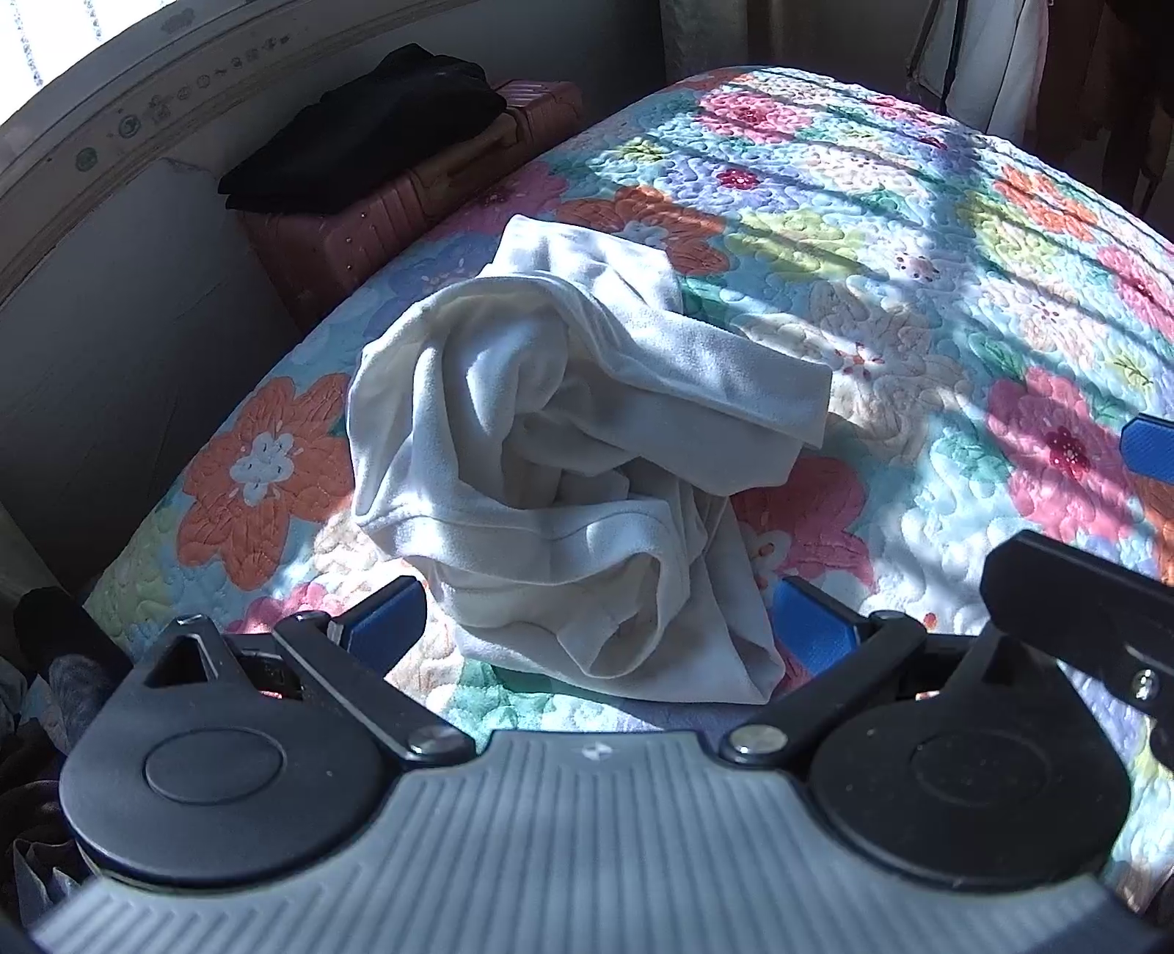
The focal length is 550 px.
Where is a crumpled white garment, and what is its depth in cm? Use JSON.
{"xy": [573, 470], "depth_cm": 27.4}
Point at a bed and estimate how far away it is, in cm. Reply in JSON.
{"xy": [918, 309], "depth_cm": 38.7}
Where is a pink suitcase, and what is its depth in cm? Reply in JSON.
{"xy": [412, 206], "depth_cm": 49.9}
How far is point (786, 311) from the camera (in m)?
0.395
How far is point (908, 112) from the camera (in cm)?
62.0
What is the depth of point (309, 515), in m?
0.347
